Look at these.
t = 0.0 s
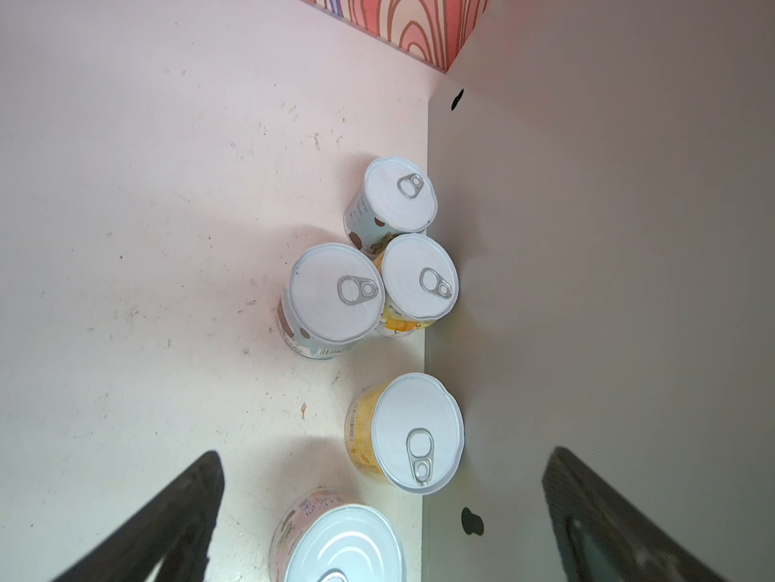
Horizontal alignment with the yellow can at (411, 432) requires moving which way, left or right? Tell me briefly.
Going by the photo, right.
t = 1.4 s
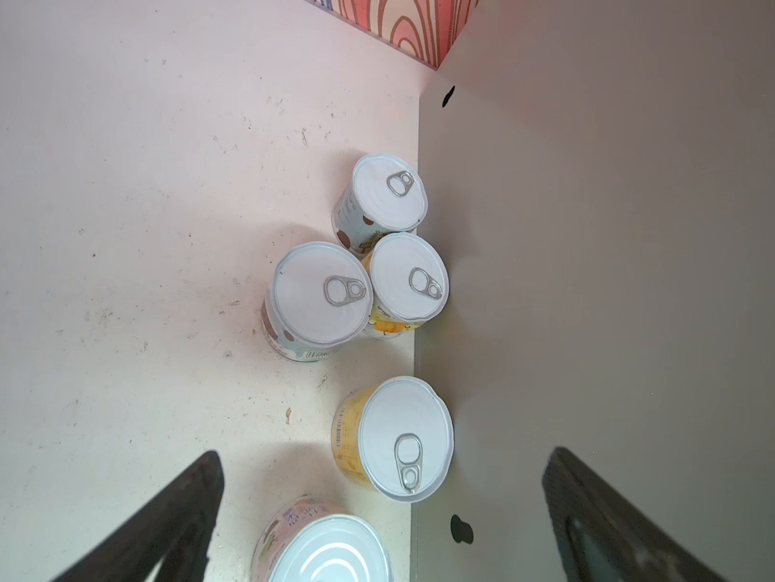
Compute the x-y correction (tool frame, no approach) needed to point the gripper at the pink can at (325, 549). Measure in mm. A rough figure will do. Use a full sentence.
Move 31 millimeters left and 121 millimeters down to align with the pink can at (325, 549).
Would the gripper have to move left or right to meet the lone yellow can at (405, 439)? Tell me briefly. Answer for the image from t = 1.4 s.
Hmm, right.
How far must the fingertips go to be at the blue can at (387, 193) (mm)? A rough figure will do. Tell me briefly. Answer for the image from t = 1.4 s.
About 234 millimeters from the blue can at (387, 193).
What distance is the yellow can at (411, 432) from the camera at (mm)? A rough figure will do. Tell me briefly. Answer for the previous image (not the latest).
Maybe 231 millimeters.
